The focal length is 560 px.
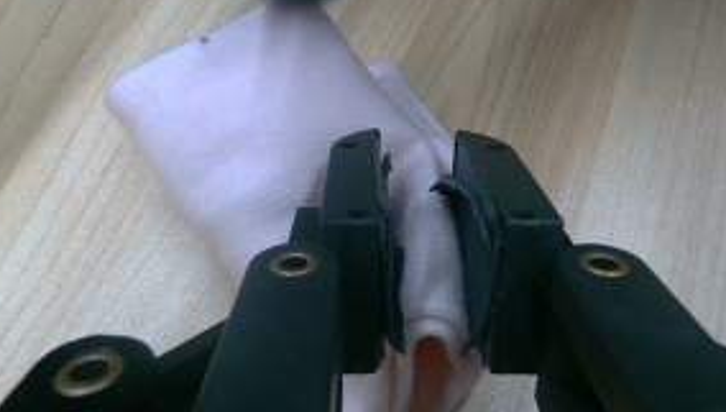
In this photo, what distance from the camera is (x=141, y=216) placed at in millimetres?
131

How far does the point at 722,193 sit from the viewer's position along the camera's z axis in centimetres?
12.9

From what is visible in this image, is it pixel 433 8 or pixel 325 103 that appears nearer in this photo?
pixel 325 103

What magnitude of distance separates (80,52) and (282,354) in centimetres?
13.4

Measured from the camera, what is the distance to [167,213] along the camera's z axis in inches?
5.14

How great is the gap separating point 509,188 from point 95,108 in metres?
0.116

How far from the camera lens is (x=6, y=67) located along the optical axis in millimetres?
151

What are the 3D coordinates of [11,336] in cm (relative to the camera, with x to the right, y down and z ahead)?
(-7.4, 2.7, 11.9)

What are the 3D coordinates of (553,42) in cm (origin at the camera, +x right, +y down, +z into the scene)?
(5.3, -4.5, 15.1)

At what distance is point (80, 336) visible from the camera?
119 millimetres

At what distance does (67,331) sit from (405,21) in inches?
4.49

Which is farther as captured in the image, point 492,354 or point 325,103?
point 325,103

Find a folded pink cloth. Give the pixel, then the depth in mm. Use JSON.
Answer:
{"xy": [259, 124], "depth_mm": 96}

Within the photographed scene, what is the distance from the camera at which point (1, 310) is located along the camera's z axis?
122mm

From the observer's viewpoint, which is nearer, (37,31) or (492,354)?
(492,354)

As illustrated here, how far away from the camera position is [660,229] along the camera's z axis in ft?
0.412

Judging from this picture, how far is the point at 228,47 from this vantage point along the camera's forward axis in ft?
0.319

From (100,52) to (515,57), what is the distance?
0.113 metres
